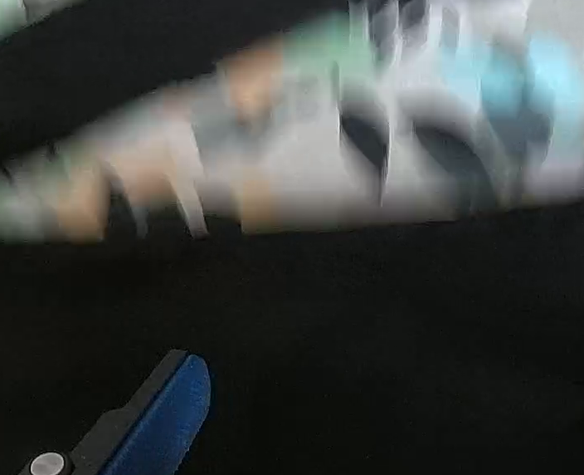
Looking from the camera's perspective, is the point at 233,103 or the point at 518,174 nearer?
the point at 518,174

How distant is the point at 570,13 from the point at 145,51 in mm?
187

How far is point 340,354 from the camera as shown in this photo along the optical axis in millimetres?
132

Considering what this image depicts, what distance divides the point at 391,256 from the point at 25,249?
162 millimetres

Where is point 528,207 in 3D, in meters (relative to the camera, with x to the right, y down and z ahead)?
(0.065, -0.008, 0.130)

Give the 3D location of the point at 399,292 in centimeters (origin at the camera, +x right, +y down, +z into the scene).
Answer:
(2.8, 1.5, 13.2)

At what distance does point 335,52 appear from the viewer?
19.1 cm

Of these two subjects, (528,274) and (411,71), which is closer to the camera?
(528,274)

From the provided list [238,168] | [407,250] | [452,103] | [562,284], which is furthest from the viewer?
[238,168]

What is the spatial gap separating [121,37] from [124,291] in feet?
0.429

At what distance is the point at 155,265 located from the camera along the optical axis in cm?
17.1

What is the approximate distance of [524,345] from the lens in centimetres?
11.3

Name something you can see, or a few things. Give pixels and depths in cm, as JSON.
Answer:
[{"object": "leaf-patterned cover", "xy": [581, 68], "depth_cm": 14.4}]

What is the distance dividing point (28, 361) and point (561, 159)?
20.2 cm

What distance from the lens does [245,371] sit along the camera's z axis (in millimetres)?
141

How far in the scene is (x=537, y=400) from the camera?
0.107 m

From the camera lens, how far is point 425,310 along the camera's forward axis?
0.418 ft

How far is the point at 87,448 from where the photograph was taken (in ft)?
0.267
